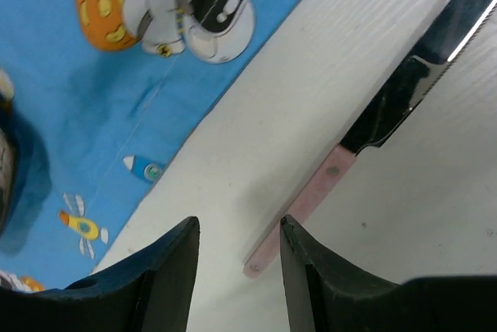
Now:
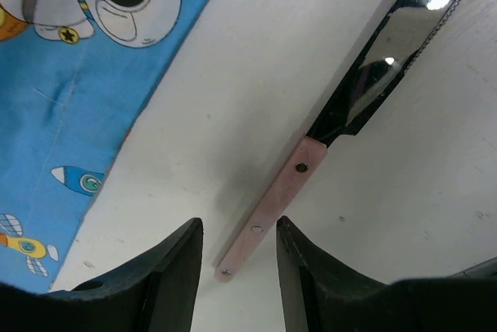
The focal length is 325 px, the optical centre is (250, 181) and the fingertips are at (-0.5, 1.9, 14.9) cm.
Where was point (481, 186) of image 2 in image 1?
[491, 204]
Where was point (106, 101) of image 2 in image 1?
[181, 103]
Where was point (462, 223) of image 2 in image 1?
[473, 239]
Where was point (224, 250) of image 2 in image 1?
[256, 245]
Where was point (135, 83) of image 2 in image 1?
[206, 91]
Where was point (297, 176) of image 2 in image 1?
[328, 179]
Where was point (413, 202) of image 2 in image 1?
[428, 215]
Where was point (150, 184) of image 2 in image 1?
[201, 177]
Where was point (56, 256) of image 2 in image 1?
[106, 240]
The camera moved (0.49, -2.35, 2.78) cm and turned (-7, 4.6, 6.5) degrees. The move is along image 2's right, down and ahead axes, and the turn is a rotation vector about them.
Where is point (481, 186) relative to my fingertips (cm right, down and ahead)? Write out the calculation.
Same point in image 1: (491, 204)
Lens distortion: small
With the camera's turn undone = (491, 204) rotated by (7, -4.6, -6.5) degrees = (452, 139)
Disparity in y = 139 - 186 = -47 px
Pixels from centre = 139 - 181 = -42 px
Depth = (focal length · move down - pixels from centre · move ahead) / disparity = (325 · (-2.35) - (-42) · 2.78) / (-47) = (-763.75 - (-116.76)) / (-47) = -646.99 / (-47) = 13.8 cm
Right of the camera ≈ 10.0 cm
Down from the camera ≈ 0.2 cm
From the fingertips = (right, down, depth) - fingertips = (10.0, 0.2, 13.8) - (-0.5, 1.9, 14.9) = (10.5, -1.7, -1.1) cm
Between the fingers? no
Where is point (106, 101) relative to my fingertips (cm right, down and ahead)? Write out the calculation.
Same point in image 1: (181, 103)
Lens distortion: small
With the camera's turn undone = (181, 103) rotated by (7, -4.6, -6.5) degrees = (139, 68)
Disparity in x = 139 - 106 = 33 px
Pixels from centre = 139 - 250 = -111 px
Depth = (focal length · move right - pixels from centre · move ahead) / disparity = (325 · 0.49 - (-111) · 2.78) / 33 = (159.25 - (-308.58)) / 33 = 467.83 / 33 = 14.2 cm
Right of the camera = (x - centre x) · depth / focal length = (106 - 250) · 14.2 / 325 = -6.3 cm
Down from the camera = (y - centre y) · depth / focal length = (101 - 181) · 14.2 / 325 = -3.5 cm
From the fingertips = (right, down, depth) - fingertips = (-6.3, -3.5, 14.2) - (-0.5, 1.9, 14.9) = (-5.8, -5.4, -0.7) cm
Between the fingers? no
